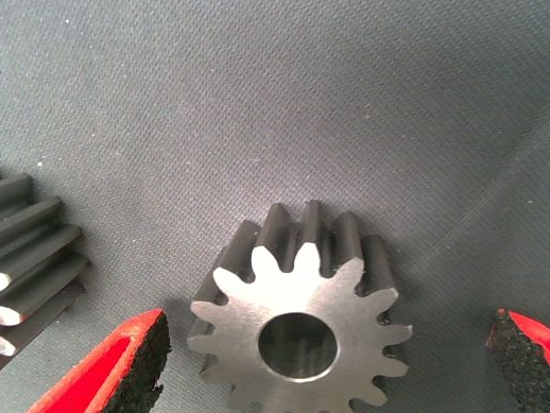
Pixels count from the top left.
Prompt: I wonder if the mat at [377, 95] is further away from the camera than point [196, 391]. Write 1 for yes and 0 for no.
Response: 0

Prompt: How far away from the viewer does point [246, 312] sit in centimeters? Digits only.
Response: 7

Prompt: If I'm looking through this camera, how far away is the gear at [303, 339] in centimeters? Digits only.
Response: 9

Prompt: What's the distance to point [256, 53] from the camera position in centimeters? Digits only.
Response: 8

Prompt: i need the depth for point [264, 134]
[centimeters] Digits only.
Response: 9

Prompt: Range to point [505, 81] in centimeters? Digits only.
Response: 8

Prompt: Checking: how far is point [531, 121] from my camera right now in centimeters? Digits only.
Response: 8

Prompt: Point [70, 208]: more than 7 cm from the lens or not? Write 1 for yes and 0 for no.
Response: 1

